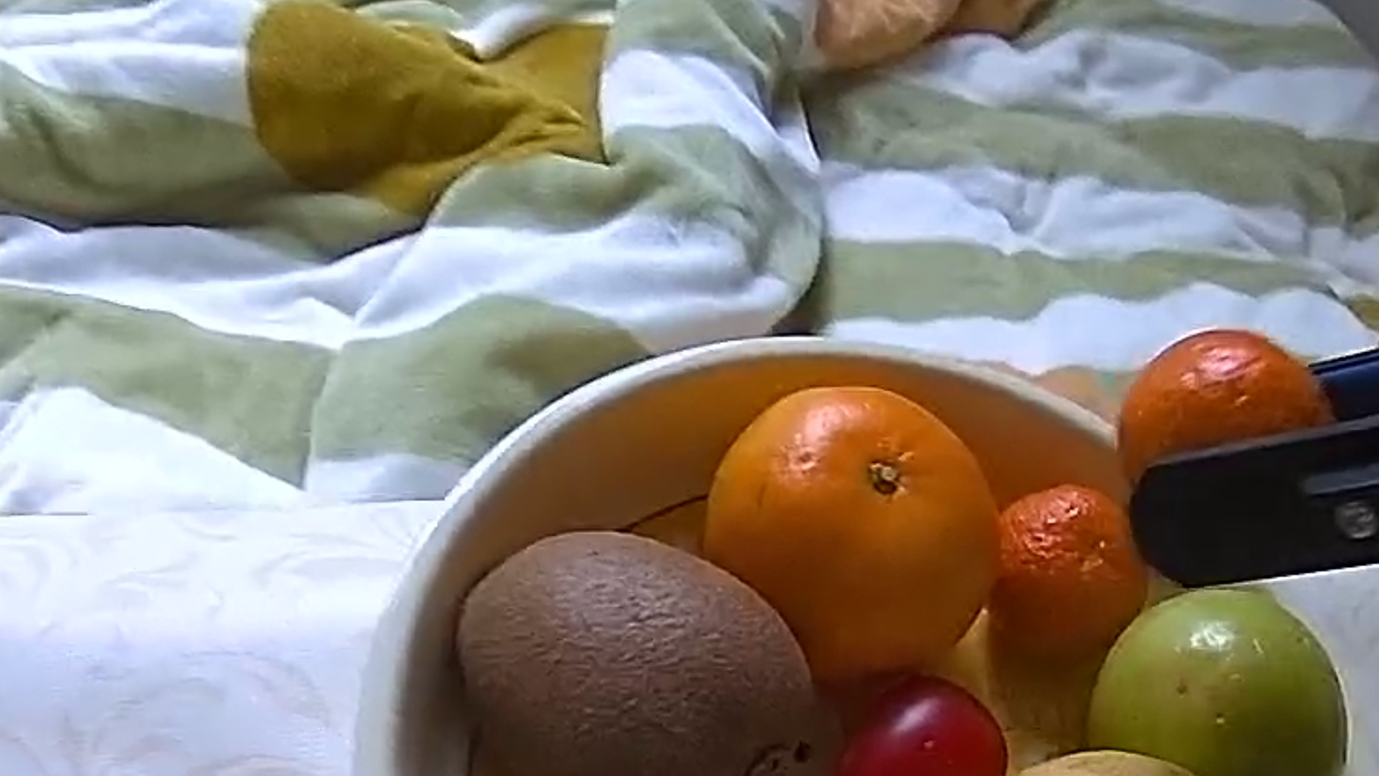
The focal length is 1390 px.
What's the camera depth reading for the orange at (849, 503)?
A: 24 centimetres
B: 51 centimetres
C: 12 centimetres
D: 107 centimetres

A

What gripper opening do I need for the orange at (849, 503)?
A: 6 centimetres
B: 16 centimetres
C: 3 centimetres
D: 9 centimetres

A

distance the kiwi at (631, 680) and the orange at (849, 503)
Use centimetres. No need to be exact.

5 centimetres

